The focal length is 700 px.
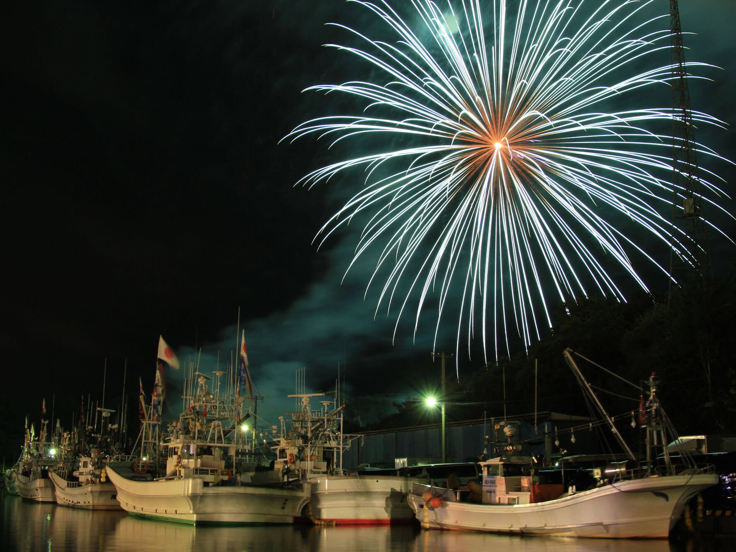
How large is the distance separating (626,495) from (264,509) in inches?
572

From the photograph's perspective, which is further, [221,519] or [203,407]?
[203,407]

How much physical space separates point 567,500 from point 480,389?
50.6 metres

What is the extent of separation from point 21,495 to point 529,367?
44.0m

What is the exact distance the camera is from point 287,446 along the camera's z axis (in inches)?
1405

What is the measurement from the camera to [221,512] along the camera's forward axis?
27.9m

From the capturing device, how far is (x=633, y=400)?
136ft

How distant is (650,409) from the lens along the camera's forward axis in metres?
22.6

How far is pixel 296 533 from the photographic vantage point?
25045mm

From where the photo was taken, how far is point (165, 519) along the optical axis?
3070cm

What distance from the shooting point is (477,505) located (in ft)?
83.7

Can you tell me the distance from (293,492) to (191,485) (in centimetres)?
423

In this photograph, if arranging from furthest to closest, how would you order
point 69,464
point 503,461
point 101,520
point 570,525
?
point 69,464, point 101,520, point 503,461, point 570,525

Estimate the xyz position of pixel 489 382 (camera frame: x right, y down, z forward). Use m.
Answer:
(12.44, 10.88, 71.32)

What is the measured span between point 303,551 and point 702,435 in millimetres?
19966

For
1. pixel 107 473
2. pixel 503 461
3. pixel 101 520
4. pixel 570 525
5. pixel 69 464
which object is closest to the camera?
pixel 570 525

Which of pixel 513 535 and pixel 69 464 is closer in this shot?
pixel 513 535

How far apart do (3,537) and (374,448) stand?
3725 cm

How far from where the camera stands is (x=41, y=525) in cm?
2812

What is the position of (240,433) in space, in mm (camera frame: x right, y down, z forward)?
(-7680, 9448, 41715)

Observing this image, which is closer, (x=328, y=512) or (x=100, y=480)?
(x=328, y=512)

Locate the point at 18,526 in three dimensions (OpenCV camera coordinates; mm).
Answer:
(-13953, 9976, 27713)

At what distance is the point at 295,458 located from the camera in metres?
35.1
